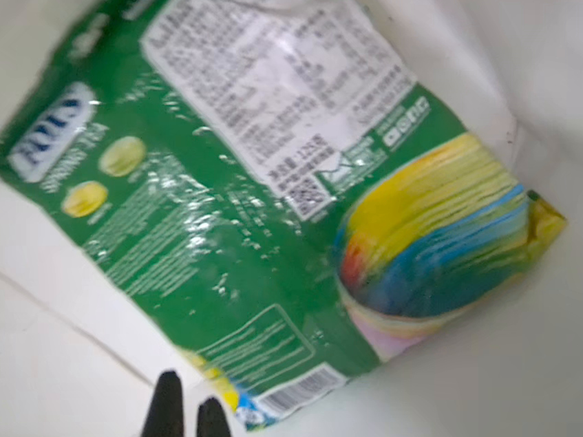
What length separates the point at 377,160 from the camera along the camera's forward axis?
14.5cm

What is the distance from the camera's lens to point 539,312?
0.16m

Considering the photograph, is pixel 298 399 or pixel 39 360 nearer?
pixel 298 399

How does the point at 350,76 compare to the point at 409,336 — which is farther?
the point at 409,336

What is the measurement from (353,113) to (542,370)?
0.09 meters

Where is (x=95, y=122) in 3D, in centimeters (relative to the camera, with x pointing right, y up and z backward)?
(-6.2, 2.8, -13.4)

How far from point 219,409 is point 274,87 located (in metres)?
0.08

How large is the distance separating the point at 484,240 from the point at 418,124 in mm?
40

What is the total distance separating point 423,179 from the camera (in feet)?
0.49

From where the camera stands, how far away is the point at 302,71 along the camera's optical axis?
130 millimetres

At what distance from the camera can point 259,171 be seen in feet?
0.46

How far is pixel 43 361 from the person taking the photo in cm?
21.9

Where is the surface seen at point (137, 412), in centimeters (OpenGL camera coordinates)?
(-7.9, -9.1, -23.6)

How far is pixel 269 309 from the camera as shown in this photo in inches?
6.26

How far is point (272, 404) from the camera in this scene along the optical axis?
0.18 metres

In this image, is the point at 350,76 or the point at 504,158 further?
the point at 504,158

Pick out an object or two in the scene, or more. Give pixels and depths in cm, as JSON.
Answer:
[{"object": "green packet", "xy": [219, 182], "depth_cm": 14.2}]

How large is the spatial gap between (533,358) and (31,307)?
0.20 meters
